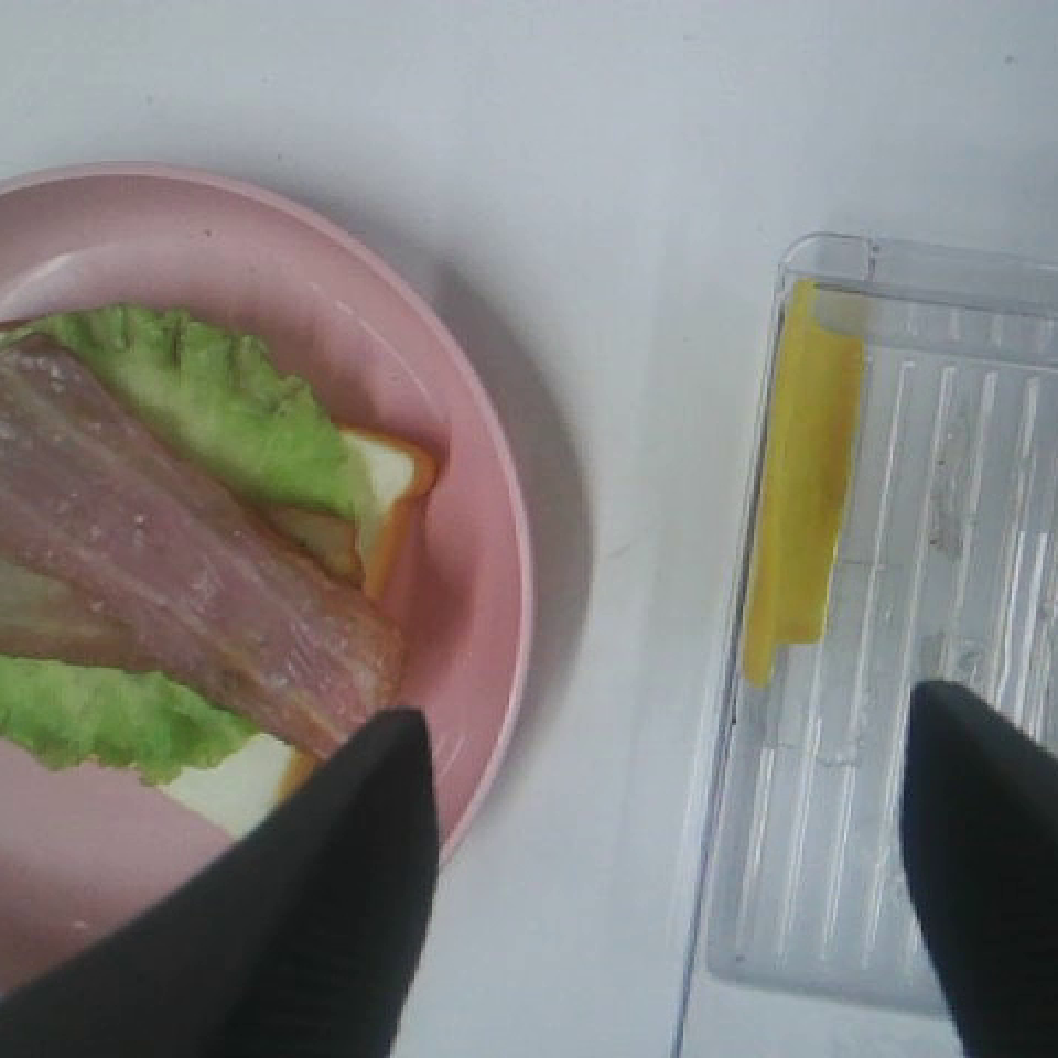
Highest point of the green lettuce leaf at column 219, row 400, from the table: 1.1 inches
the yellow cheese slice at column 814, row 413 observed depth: 10.1 inches
